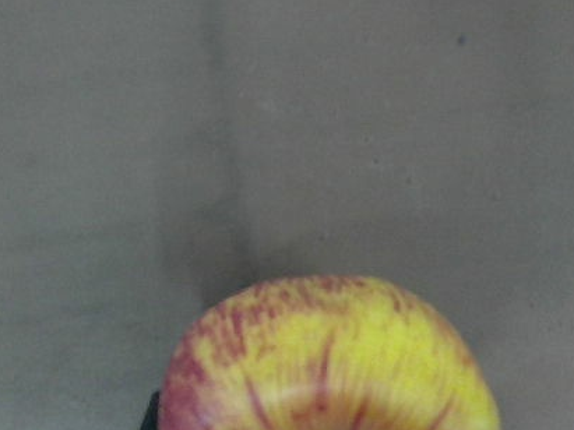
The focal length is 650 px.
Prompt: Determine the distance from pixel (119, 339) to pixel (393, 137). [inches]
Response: Best guess: 3.5 inches.

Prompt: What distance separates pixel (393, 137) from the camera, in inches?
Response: Looks like 6.6 inches.

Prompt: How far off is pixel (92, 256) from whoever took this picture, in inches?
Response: That's 6.6 inches.

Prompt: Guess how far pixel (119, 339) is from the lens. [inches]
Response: Roughly 6.7 inches from the viewpoint.

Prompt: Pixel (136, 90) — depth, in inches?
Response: That's 6.4 inches.

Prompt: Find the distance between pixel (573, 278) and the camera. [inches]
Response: I'd estimate 6.8 inches.

